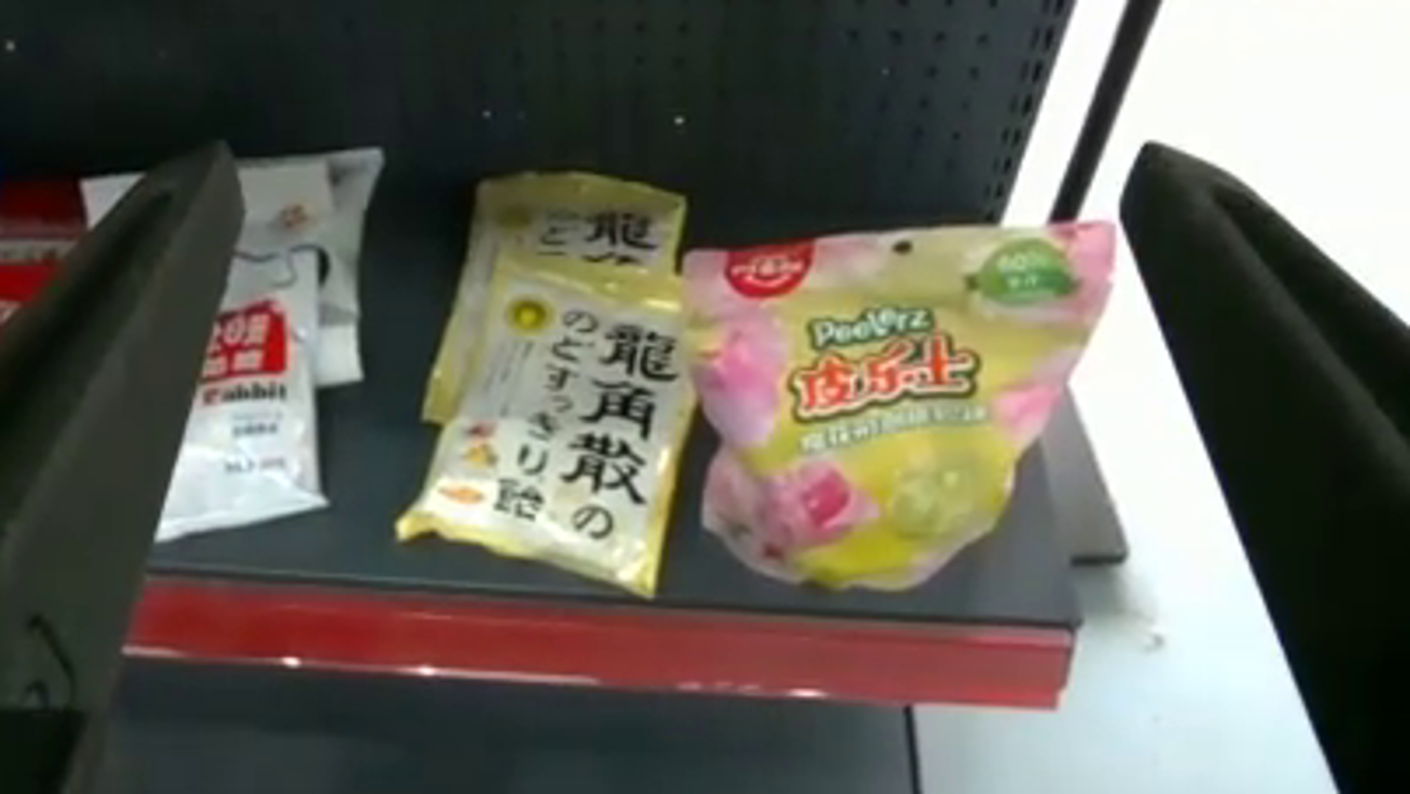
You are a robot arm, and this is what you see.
Operator: how wide would u say the sachets at <561, 400> is
Give it in cm.
Robot: roughly 12.4 cm
Operator: the depth at the sachets at <561, 400> (cm)?
Robot: roughly 62.2 cm
